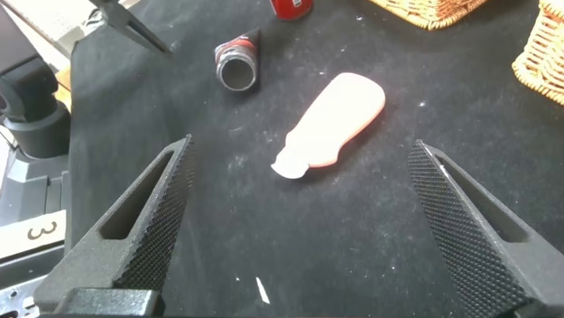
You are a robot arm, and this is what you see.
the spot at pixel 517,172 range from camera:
20.9 centimeters
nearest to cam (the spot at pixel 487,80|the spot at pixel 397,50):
The spot at pixel 487,80
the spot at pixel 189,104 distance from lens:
38.8 centimeters
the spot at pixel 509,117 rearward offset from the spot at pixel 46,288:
16.9 centimeters
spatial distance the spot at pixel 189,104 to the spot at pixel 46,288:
34.7 centimeters
